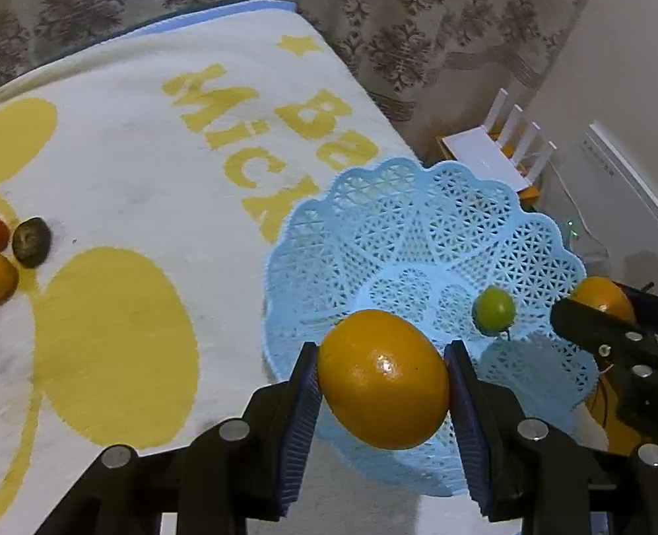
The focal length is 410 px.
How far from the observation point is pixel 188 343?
26.1 centimetres

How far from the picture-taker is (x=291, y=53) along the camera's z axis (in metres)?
0.390

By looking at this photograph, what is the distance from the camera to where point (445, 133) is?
1.022m

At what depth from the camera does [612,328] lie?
0.132 m

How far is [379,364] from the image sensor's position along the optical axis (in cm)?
10.3

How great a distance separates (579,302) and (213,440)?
0.531ft

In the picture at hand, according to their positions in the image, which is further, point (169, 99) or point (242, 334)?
point (169, 99)

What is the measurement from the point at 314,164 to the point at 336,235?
0.304 feet

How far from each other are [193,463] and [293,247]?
0.580 ft

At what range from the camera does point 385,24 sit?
0.566 m

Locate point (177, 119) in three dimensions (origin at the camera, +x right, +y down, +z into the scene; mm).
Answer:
(-144, -133, 339)

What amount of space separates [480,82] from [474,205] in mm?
793

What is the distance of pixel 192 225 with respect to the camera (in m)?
0.299

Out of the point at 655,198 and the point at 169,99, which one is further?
the point at 655,198

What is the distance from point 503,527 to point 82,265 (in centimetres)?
36.0

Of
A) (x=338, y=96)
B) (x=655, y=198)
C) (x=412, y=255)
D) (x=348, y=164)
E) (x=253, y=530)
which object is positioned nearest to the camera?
(x=253, y=530)

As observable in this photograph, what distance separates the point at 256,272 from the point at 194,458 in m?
0.219

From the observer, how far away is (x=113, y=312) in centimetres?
26.7

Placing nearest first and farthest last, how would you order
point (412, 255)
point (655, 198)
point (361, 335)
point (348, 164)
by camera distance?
point (361, 335) → point (412, 255) → point (348, 164) → point (655, 198)

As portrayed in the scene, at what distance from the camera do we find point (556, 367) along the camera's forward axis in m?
0.233

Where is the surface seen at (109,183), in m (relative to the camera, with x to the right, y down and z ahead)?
(-0.193, -0.069, 0.312)

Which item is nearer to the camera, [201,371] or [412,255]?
[201,371]

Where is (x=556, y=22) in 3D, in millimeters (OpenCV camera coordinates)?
(484, -540, 668)
